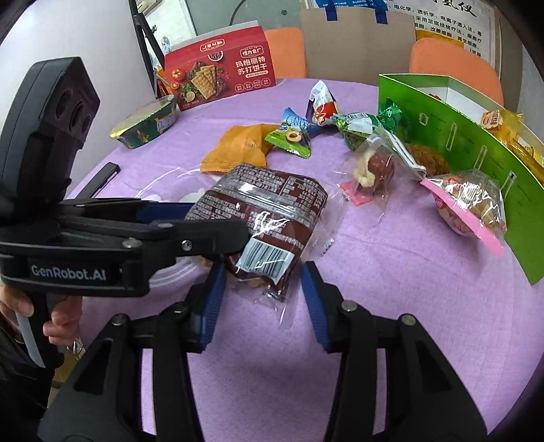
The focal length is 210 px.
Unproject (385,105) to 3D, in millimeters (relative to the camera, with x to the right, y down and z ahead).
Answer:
(120, -106, 159)

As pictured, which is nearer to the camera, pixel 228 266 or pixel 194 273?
pixel 228 266

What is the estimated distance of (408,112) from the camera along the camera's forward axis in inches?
6.52

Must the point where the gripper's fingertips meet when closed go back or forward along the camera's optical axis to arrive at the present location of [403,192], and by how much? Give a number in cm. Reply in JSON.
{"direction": "forward", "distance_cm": 1.9}

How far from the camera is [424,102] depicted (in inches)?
5.36

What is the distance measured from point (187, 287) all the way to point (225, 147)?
0.449 feet

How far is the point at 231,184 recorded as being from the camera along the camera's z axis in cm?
13.7

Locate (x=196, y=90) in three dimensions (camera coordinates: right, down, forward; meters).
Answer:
(-0.146, -0.269, 0.384)

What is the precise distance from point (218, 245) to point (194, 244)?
15 mm

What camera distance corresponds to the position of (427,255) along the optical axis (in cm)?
11.0

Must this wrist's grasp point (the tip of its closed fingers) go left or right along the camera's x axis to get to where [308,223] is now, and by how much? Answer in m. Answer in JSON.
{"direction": "right", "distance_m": 0.026}

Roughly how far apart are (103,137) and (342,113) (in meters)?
0.683

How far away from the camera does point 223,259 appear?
118 mm

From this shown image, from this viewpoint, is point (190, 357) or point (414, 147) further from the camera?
point (414, 147)

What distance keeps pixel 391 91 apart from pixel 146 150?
380 mm

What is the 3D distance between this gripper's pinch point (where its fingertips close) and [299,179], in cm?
6.3

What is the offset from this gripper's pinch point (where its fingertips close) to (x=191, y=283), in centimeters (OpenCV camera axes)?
(-5.2, 1.3, 0.9)

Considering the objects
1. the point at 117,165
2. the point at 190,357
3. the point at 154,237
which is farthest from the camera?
the point at 117,165

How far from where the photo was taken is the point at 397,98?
16.9 cm

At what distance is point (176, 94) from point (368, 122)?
0.406m

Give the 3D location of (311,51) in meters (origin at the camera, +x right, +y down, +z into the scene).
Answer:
(0.181, -0.602, 0.586)

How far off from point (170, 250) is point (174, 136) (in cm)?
30.0

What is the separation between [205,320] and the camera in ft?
0.237

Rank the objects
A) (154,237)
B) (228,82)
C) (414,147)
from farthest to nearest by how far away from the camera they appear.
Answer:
1. (228,82)
2. (414,147)
3. (154,237)

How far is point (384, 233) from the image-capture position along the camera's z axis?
130 millimetres

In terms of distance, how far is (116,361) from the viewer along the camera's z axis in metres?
0.041
